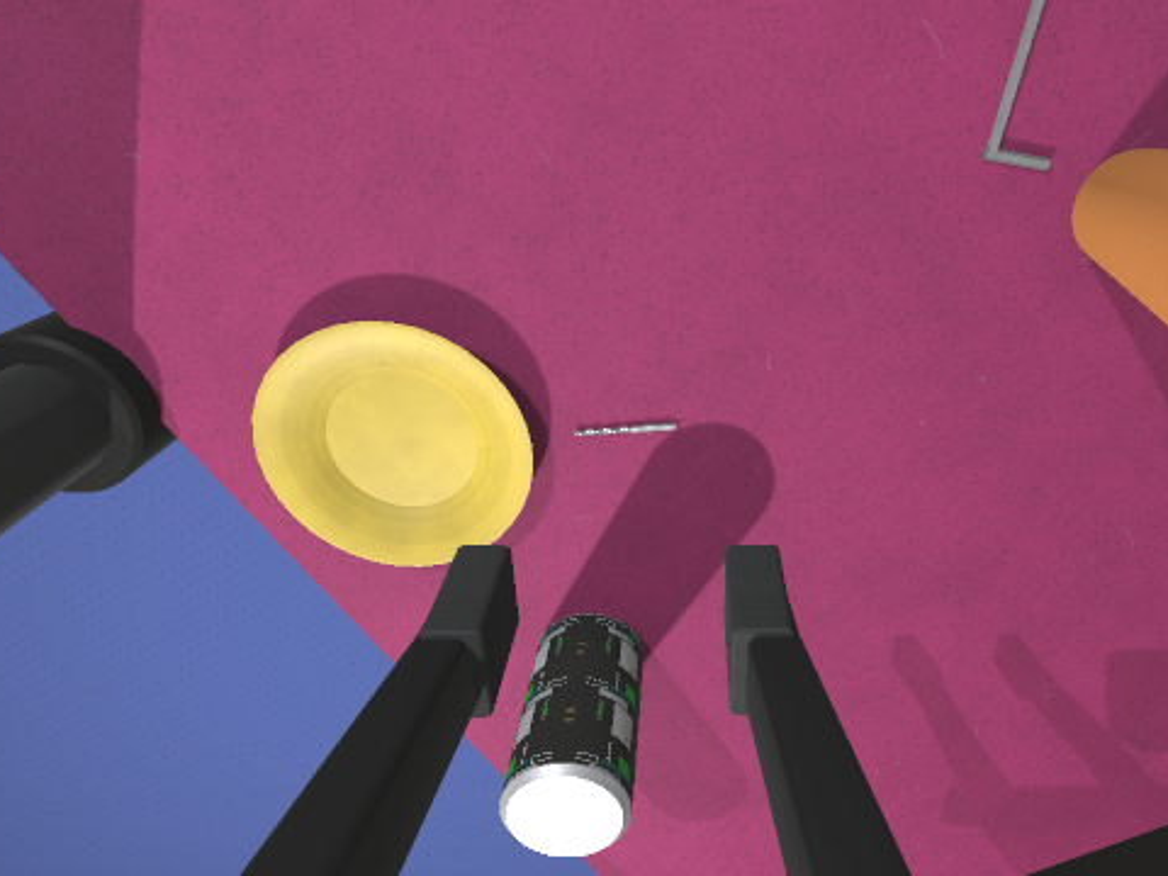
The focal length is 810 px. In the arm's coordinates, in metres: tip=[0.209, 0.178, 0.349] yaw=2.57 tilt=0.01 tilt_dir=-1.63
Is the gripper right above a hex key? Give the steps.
Hex key: pixel (1008, 100)
Where the gripper would land: (660, 263)
Error right in the picture ~ 0.159 m
Error up in the picture ~ 0.078 m
Picture right, in the arm's axes = (cos(yaw), sin(yaw)) = (cos(2.57), sin(2.57)) = (-0.841, 0.541)
Picture up, in the arm's axes = (-sin(yaw), cos(yaw)) = (-0.541, -0.841)
Move = error right * picture right + error up * picture up = 0.159 * (-0.841, 0.541) + 0.078 * (-0.541, -0.841) = (-0.176, 0.020) m
Target = tip + move = (0.209, 0.178) + (-0.176, 0.020) = (0.033, 0.198) m
Length of the move = sqrt((-0.176)**2 + 0.020**2) = 0.177 m
Lined up (within 0.02 m)? 0.177 >= 0.02, so no
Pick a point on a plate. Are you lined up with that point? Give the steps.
Plate: pixel (392, 444)
Where the gripper would land: (660, 263)
Error right in the picture ~ -0.146 m
Error up in the picture ~ -0.100 m
Picture right, in the arm's axes = (cos(yaw), sin(yaw)) = (cos(2.57), sin(2.57)) = (-0.841, 0.541)
Picture up, in the arm's axes = (-sin(yaw), cos(yaw)) = (-0.541, -0.841)
Move = error right * picture right + error up * picture up = -0.146 * (-0.841, 0.541) + (-0.100) * (-0.541, -0.841) = (0.177, 0.005) m
Target = tip + move = (0.209, 0.178) + (0.177, 0.005) = (0.386, 0.183) m
Length of the move = sqrt(0.177**2 + 0.005**2) = 0.177 m
Lined up (within 0.02 m)? 0.177 >= 0.02, so no
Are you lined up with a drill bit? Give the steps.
Drill bit: pixel (631, 429)
Where the gripper would land: (660, 263)
Error right in the picture ~ -0.017 m
Error up in the picture ~ -0.090 m
Picture right, in the arm's axes = (cos(yaw), sin(yaw)) = (cos(2.57), sin(2.57)) = (-0.841, 0.541)
Picture up, in the arm's axes = (-sin(yaw), cos(yaw)) = (-0.541, -0.841)
Move = error right * picture right + error up * picture up = -0.017 * (-0.841, 0.541) + (-0.090) * (-0.541, -0.841) = (0.063, 0.066) m
Target = tip + move = (0.209, 0.178) + (0.063, 0.066) = (0.272, 0.244) m
Length of the move = sqrt(0.063**2 + 0.066**2) = 0.091 m
Lined up (within 0.02 m)? 0.091 >= 0.02, so no
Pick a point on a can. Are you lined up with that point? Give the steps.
Can: pixel (577, 740)
Where the gripper would land: (660, 263)
Error right in the picture ~ -0.040 m
Error up in the picture ~ -0.215 m
Picture right, in the arm's axes = (cos(yaw), sin(yaw)) = (cos(2.57), sin(2.57)) = (-0.841, 0.541)
Picture up, in the arm's axes = (-sin(yaw), cos(yaw)) = (-0.541, -0.841)
Move = error right * picture right + error up * picture up = -0.040 * (-0.841, 0.541) + (-0.215) * (-0.541, -0.841) = (0.150, 0.159) m
Target = tip + move = (0.209, 0.178) + (0.150, 0.159) = (0.359, 0.337) m
Length of the move = sqrt(0.150**2 + 0.159**2) = 0.219 m
Lined up (within 0.02 m)? 0.219 >= 0.02, so no
